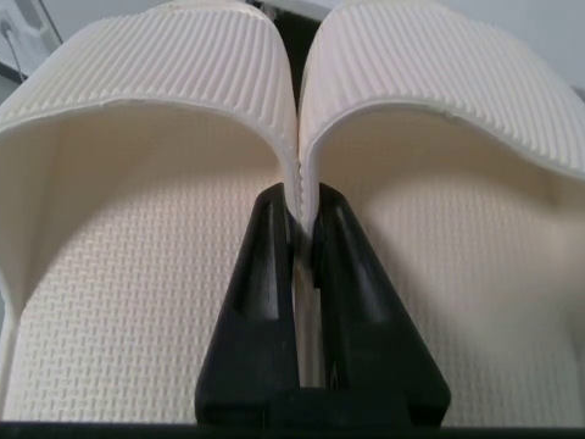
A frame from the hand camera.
Operator: What distance separates the point at [101, 183] from the camera? No need to be exact.
Robot: The point at [101, 183] sits about 20 cm away.
Operator: Depth estimate for the point at [165, 157], please. No need to be exact.
Robot: That's 21 cm.
Operator: How far is the point at [352, 27] from me, looking through this camera? No need to be exact.
Robot: Around 17 cm.
Operator: Report the depth value at the point at [150, 181]. No need to be exact.
Robot: About 21 cm from the camera.
Operator: is the point at [423, 200] closer than 32 cm to the camera
Return a boolean.
Robot: True
